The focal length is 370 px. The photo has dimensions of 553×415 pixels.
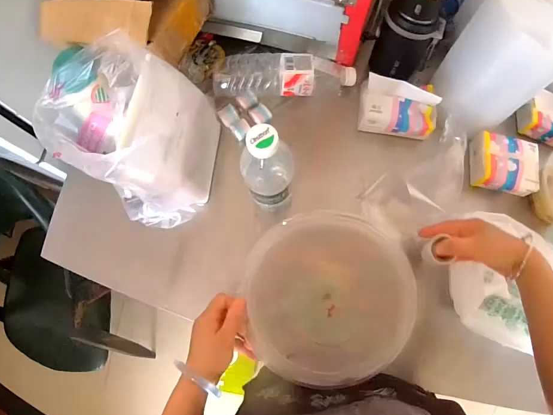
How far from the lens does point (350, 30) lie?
0.505 meters

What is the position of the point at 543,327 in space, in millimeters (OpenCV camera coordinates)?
(293, 124, 310)

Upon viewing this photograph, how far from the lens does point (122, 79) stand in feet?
1.564

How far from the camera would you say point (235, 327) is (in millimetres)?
435

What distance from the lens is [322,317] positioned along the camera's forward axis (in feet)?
1.467

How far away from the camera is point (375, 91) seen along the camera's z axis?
1.732ft

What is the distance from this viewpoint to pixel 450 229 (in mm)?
437

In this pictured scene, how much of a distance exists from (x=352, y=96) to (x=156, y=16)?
351 mm

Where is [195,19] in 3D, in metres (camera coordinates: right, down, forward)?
(-0.129, -0.288, 0.500)

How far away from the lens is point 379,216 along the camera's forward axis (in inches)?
21.90

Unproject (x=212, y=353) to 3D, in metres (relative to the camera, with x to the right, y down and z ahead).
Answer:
(-0.080, 0.170, 0.406)

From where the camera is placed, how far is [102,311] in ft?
2.675

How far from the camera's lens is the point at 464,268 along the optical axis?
464 mm
